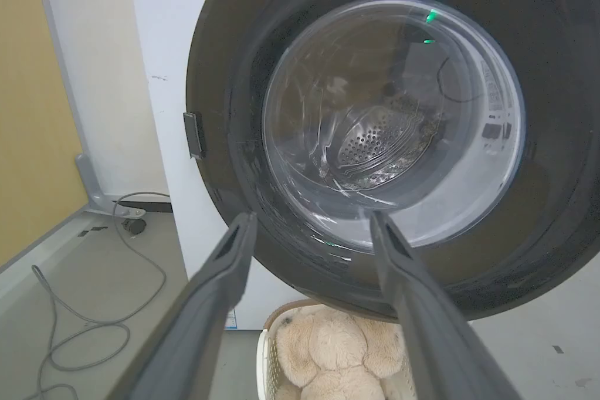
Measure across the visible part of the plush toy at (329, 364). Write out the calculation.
Physical size ≈ 19.8 cm
Opposite edges: (280, 364), (402, 364)
Size in pixels = 402 - 280 = 122 px
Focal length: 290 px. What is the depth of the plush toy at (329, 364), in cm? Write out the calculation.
Distance = focal length * physical size / size in pixels = 290 * 19.8 / 122 = 47.1 cm
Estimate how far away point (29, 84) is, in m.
0.690
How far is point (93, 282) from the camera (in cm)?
74.6
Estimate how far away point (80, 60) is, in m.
0.787
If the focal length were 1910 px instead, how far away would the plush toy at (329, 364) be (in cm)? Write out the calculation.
Distance = focal length * physical size / size in pixels = 1910 * 19.8 / 122 = 310.0 cm
